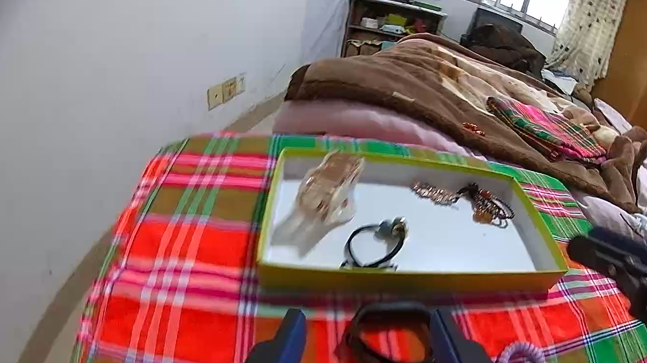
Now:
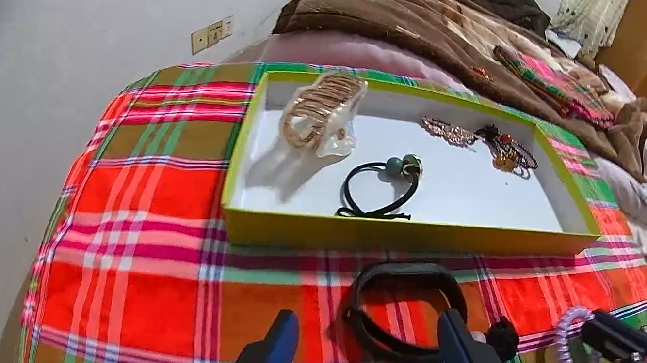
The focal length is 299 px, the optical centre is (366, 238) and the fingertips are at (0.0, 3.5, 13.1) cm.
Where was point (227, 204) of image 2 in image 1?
[261, 260]
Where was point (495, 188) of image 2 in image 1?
[473, 239]
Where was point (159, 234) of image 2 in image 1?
[205, 278]
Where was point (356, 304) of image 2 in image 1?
[355, 332]
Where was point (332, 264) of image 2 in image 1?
[338, 304]
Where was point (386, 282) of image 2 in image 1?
[379, 317]
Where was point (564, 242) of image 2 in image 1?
[534, 279]
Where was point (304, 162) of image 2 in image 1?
[316, 227]
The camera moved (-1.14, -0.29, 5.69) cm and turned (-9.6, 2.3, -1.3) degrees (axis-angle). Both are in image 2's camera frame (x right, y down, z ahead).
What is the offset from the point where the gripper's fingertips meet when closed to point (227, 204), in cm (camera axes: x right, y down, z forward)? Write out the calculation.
Same point in image 1: (261, 260)
Lens distortion: too large to triangulate
Depth ≈ 13.5 cm
Right of the camera ≈ -6.8 cm
Down from the camera ≈ -1.7 cm
From the fingertips = (right, down, depth) − fingertips = (-6.8, -1.7, 13.5) − (0.0, 3.5, 13.1) = (-6.8, -5.2, 0.4) cm
Would the fingertips close on that exact spot? no
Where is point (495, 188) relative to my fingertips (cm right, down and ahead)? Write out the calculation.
Same point in image 1: (473, 239)
Lens distortion: too large to triangulate
Depth ≈ 23.3 cm
Right of the camera ≈ 11.0 cm
Down from the camera ≈ -4.3 cm
From the fingertips = (right, down, depth) − fingertips = (11.0, -4.3, 23.3) − (0.0, 3.5, 13.1) = (11.0, -7.8, 10.2) cm
Would the fingertips close on that exact spot? no
